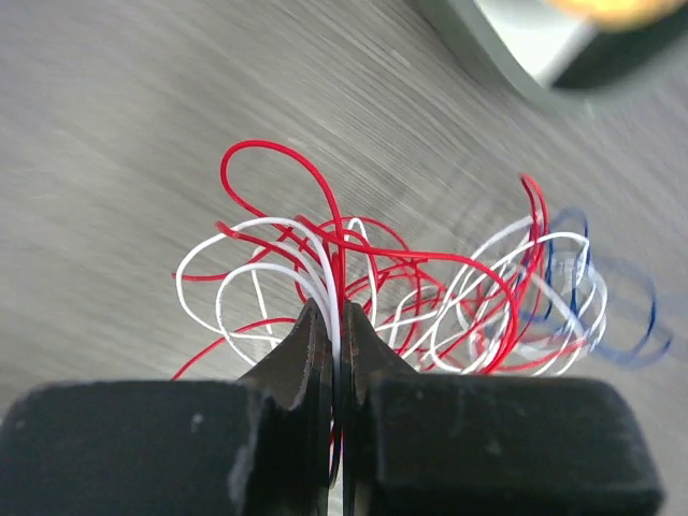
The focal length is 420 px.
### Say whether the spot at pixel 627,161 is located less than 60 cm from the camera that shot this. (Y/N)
Y

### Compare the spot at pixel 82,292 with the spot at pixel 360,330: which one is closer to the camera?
The spot at pixel 360,330

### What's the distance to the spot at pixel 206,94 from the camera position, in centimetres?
21.3 cm

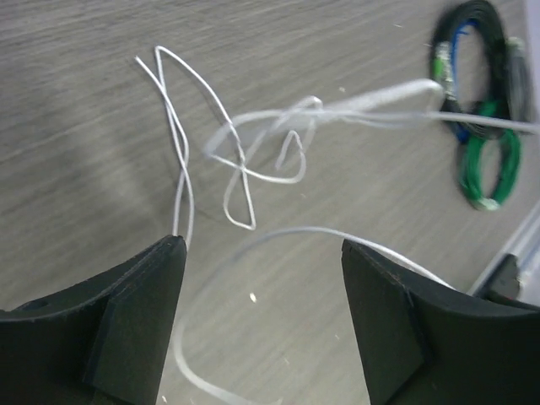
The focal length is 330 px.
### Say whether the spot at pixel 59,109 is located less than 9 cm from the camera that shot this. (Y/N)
N

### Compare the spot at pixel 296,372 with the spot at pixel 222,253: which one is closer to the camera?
The spot at pixel 222,253

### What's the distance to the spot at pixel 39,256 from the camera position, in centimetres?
15.8 cm

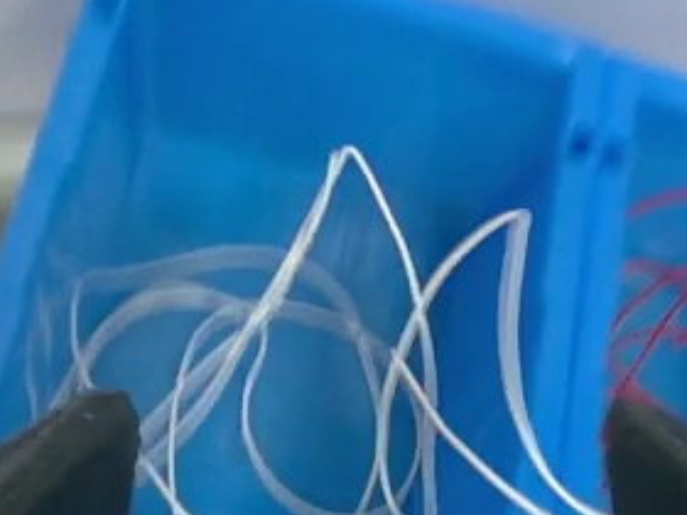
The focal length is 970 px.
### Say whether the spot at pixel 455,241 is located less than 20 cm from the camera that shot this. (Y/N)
N

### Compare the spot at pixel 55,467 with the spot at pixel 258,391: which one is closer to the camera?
The spot at pixel 55,467

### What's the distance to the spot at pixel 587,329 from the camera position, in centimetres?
26.1 cm

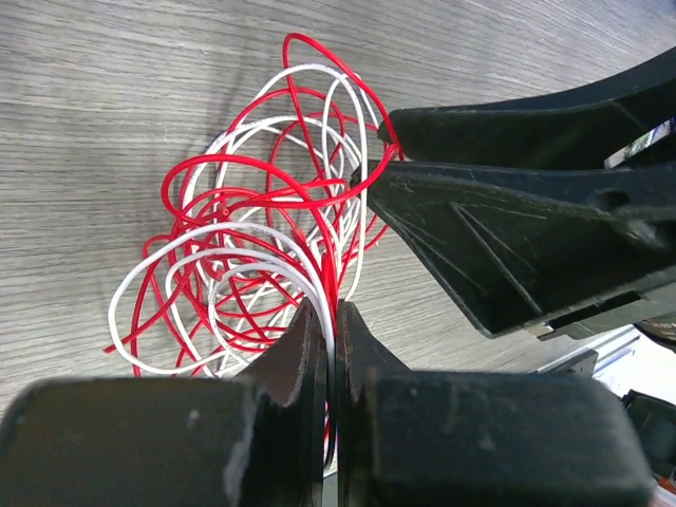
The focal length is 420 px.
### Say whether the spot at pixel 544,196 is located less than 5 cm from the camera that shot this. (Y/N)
N

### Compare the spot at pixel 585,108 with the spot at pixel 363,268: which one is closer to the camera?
The spot at pixel 585,108

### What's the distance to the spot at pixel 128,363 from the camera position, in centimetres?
18.2 cm

